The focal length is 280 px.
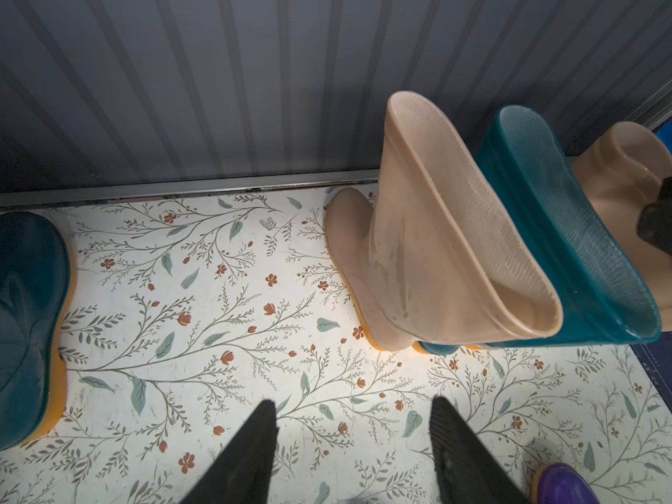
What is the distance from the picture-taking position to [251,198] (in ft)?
1.504

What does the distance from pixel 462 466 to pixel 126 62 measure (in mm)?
429

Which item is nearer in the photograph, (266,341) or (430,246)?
(430,246)

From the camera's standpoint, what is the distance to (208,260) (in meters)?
0.409

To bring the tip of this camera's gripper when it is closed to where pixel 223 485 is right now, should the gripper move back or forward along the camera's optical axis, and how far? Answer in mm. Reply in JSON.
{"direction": "back", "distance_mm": 33}

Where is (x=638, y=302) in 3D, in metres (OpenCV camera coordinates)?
(0.175, 0.027, 0.153)

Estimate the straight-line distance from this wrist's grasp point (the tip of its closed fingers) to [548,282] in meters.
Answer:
0.129

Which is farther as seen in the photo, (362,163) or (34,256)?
(362,163)

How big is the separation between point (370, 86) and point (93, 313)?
1.478 ft

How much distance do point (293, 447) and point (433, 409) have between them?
1.001 ft

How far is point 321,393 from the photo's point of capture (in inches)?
14.14

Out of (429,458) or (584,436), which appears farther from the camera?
(584,436)

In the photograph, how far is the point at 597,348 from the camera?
430 mm

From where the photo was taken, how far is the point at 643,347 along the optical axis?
0.431 metres

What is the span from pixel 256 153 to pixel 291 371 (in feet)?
1.034

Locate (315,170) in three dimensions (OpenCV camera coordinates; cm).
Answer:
(-3.6, -13.9, 52.0)

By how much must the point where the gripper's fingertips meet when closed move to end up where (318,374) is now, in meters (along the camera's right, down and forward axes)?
(-0.026, 0.098, 0.272)

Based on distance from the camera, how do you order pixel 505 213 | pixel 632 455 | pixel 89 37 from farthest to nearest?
pixel 632 455 > pixel 89 37 > pixel 505 213

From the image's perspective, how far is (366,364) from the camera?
0.379 m

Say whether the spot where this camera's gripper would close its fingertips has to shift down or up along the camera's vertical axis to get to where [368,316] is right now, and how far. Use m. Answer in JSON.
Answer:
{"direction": "down", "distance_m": 0.027}

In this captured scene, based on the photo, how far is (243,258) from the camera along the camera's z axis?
1.368ft

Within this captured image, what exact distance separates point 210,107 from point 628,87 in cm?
70.7

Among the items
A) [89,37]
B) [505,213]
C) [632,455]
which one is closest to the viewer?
[505,213]

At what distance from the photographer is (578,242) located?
16.4cm

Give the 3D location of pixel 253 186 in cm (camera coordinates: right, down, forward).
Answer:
(-13.5, -10.1, 47.6)

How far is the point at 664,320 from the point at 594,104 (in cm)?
49.3

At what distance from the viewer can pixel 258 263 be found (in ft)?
1.368
